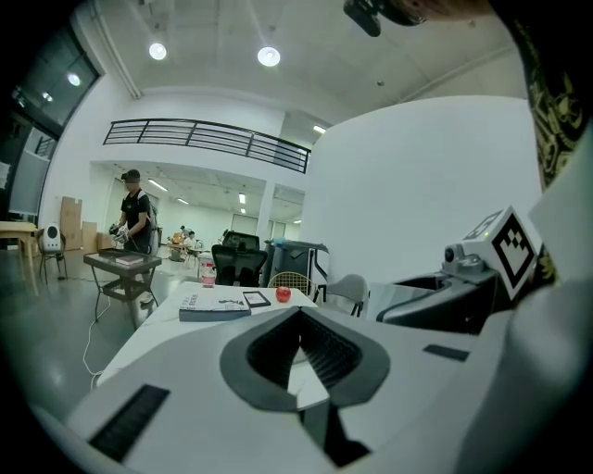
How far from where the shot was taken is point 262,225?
9.777 feet

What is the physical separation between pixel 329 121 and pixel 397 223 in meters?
4.105

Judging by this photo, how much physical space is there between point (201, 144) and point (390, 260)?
13.770 ft

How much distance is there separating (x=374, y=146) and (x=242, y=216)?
5.700m

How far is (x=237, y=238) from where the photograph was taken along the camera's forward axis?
1.174 metres

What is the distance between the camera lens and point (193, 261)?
14.344ft

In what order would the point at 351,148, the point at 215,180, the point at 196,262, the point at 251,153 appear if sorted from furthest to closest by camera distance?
the point at 196,262, the point at 215,180, the point at 251,153, the point at 351,148

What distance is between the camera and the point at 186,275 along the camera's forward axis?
3.020 meters

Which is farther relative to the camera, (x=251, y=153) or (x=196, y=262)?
(x=196, y=262)

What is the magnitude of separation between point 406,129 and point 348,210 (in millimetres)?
1231

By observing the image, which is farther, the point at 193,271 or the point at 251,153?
the point at 193,271

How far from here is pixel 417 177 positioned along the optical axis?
3.315ft

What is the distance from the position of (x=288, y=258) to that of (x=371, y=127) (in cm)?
217.1

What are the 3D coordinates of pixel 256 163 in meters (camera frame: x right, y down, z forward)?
(-0.941, -1.697, 2.905)

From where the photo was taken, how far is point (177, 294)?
46.7 centimetres

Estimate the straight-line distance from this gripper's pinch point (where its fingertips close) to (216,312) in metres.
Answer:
0.450

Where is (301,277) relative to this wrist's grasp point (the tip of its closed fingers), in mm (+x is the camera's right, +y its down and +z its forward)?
(37, 393, 1433)

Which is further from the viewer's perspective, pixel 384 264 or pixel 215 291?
pixel 384 264

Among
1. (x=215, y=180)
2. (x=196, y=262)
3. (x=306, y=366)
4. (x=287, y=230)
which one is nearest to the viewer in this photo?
(x=306, y=366)

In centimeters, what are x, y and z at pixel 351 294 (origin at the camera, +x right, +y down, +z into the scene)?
(57.8, 61.4, 138.7)

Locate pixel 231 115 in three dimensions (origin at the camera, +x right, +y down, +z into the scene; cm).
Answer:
(-175.2, -324.5, 279.3)

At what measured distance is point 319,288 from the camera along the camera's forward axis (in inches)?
58.17

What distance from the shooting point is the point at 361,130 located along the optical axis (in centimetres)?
174.4

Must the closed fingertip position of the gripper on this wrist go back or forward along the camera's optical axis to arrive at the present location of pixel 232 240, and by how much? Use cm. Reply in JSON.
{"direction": "forward", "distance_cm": 106.2}

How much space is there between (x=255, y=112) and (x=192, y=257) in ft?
17.081

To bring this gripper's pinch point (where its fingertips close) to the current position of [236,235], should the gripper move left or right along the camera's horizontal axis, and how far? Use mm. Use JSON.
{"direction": "left", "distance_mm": 539}

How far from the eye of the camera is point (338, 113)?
3.084m
